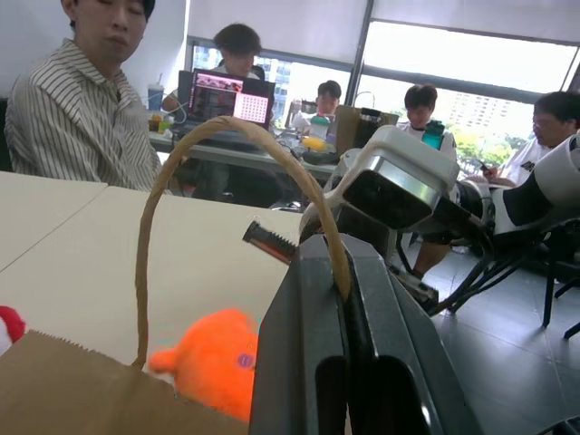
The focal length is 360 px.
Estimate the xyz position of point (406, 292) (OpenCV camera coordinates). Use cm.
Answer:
(2.3, 1.4, 6.9)

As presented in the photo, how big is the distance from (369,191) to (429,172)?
3.1cm

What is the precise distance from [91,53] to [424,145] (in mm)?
868

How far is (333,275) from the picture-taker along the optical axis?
6.9 centimetres

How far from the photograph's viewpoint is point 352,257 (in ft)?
0.246

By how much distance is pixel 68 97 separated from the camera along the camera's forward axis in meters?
0.772

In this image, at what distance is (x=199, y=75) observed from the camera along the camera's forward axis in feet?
4.069

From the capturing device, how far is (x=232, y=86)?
1.274 metres

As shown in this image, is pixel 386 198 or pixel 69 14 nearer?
pixel 386 198

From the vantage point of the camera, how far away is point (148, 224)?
0.134 meters

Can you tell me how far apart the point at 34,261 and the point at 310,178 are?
454mm

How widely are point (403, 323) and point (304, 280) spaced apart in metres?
0.019

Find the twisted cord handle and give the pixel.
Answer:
(156,194)

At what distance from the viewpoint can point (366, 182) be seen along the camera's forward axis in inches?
7.04

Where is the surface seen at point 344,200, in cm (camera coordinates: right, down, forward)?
(3.2, -1.1, 19.4)

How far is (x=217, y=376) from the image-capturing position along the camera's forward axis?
208mm

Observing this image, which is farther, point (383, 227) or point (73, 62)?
point (73, 62)

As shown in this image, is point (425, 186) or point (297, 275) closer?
point (297, 275)
